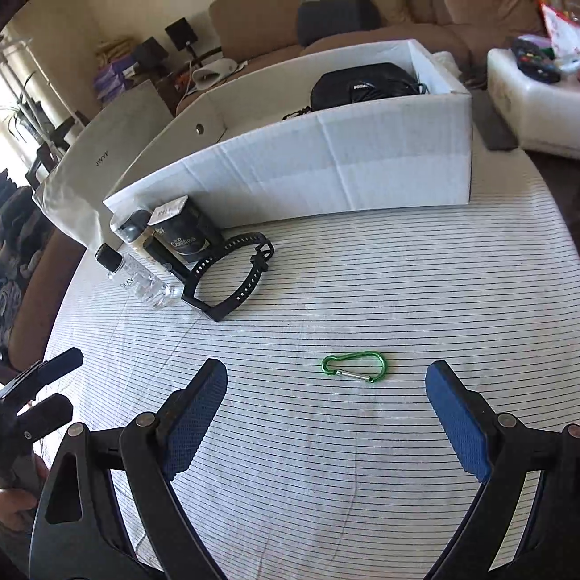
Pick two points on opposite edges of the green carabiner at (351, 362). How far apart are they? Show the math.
True span ≈ 4.5 cm
Edges: (324, 357), (387, 370)
Span in the image = √((387 - 324)² + (370 - 357)²) = 64 px
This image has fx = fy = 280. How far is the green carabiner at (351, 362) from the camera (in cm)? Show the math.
Depth = focal length × true span / span in the image = 280 × 4.5 / 64 = 19.7 cm
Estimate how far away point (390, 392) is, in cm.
16.8
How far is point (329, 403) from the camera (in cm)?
17.6
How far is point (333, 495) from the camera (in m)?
0.142
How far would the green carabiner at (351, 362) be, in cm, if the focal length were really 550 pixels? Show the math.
Depth = focal length × true span / span in the image = 550 × 4.5 / 64 = 38.7 cm
